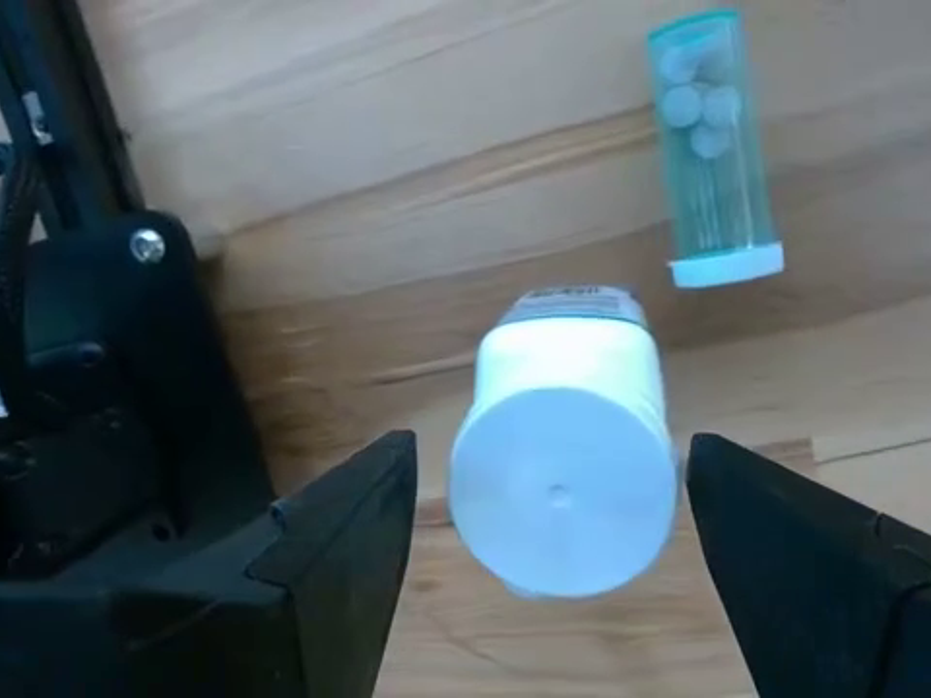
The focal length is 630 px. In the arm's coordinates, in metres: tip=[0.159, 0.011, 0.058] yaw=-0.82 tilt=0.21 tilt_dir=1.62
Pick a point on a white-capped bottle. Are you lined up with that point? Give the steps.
White-capped bottle: at (563, 466)
Where the gripper would land: (566, 463)
Offset right in the picture: about 0.000 m
Offset up in the picture: about 0.006 m
Picture right, in the arm's axes = (cos(yaw), sin(yaw)) = (cos(-0.82), sin(-0.82)) = (0.682, -0.731)
Picture up, in the arm's axes = (-sin(yaw), cos(yaw)) = (0.731, 0.682)
Move = offset right * picture right + offset up * picture up = 0.000 * (0.682, -0.731) + 0.006 * (0.731, 0.682) = (0.004, 0.004) m
New position = tip + move = (0.159, 0.011) + (0.004, 0.004) = (0.163, 0.015) m
Length of the move = sqrt(0.004^2 + 0.004^2) = 0.006 m
Lined up (within 0.02 m)? 0.006 < 0.02, so yes
